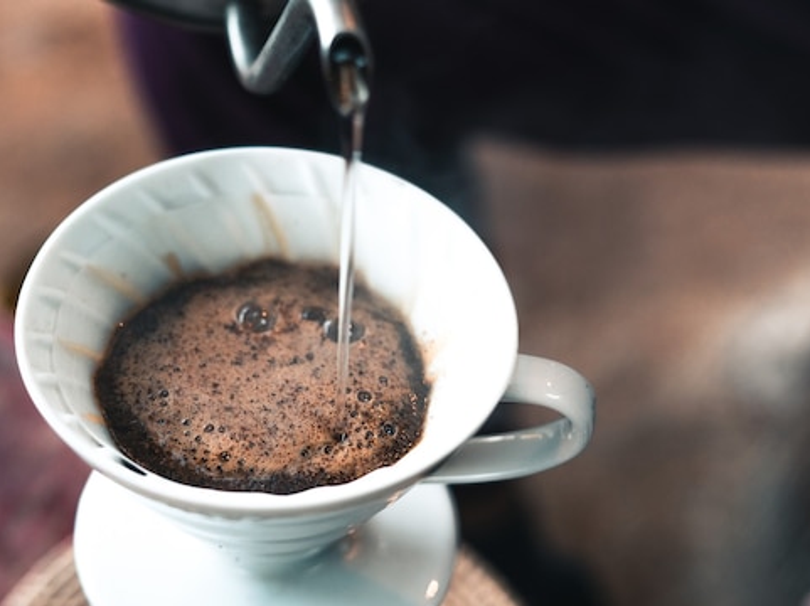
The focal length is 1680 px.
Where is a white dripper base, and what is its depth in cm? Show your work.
Location: (266, 605)
Edge pixels: (85, 591), (442, 598)
Span in the image = sqrt((442 - 85)^2 + (598 - 591)^2) = 357 px
True span: about 8.9 cm
Depth = focal length * true span / span in the image = 1680 * 8.9 / 357 = 41.9 cm
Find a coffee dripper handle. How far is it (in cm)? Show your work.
Location: (534, 438)
Edge pixels: (430, 482), (586, 381)
Span in the image = sqrt((586 - 430)^2 + (482 - 381)^2) = 186 px
True span: about 4.3 cm
Depth = focal length * true span / span in the image = 1680 * 4.3 / 186 = 38.8 cm
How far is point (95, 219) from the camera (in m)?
0.38
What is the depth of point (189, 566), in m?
0.42
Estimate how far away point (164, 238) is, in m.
0.40
